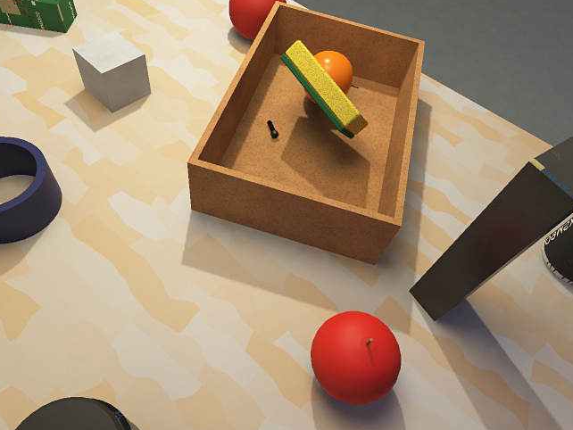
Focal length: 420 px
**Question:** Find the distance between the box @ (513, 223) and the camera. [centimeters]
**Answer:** 28.8 cm

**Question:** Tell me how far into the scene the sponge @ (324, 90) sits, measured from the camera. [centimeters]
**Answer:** 43.6 cm

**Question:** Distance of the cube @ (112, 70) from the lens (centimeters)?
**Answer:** 46.4 cm

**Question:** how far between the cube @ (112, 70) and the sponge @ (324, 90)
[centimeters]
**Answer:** 23.6 cm

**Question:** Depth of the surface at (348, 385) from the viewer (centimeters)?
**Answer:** 31.0 cm

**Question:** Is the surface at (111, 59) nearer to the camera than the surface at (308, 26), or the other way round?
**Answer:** The surface at (111, 59)

